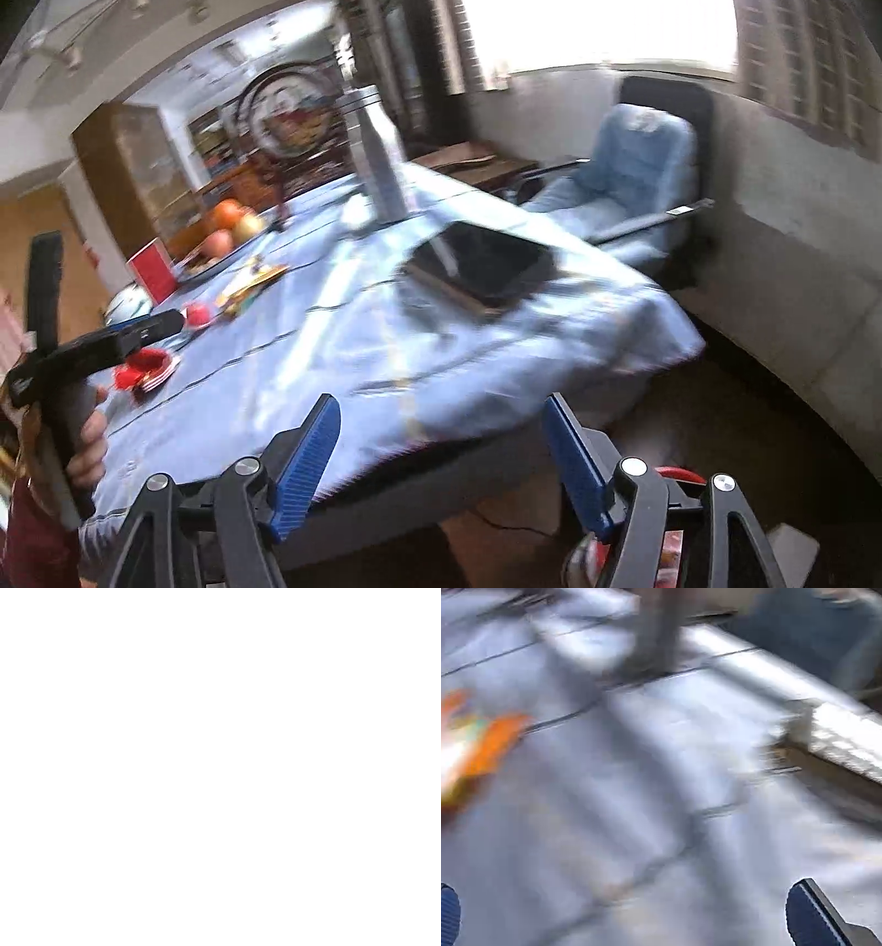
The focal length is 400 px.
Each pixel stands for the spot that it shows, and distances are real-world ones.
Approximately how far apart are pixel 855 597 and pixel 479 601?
2.725ft

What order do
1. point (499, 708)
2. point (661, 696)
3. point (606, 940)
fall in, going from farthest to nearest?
point (661, 696) > point (499, 708) > point (606, 940)

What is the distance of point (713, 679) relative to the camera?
0.427 meters

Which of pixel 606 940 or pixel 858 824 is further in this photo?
pixel 858 824

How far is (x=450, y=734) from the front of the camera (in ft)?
0.906

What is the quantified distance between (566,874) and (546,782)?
0.082 meters

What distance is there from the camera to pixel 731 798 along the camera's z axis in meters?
0.285

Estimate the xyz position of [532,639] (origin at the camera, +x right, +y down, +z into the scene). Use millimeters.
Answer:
(-157, -159, 466)

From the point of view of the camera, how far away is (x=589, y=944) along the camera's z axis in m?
0.190

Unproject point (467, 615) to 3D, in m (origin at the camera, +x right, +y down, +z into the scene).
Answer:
(-0.288, -0.231, 0.529)

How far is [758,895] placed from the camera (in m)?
0.224

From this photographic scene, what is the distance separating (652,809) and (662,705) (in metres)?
0.137

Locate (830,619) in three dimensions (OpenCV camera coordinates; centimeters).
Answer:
(43.2, -37.0, 91.3)

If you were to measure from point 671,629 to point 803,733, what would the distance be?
17.6cm

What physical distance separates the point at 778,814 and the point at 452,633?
47.1cm

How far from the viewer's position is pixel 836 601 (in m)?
0.877

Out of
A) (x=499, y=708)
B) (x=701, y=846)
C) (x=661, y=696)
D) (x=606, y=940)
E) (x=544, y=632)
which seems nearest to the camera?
(x=606, y=940)

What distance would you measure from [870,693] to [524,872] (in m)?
0.845

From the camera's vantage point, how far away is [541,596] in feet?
1.757

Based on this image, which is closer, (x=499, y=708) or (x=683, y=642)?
(x=499, y=708)

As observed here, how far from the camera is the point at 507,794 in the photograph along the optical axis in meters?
0.265

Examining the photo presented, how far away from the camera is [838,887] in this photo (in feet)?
0.757

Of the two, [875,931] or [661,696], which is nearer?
[875,931]
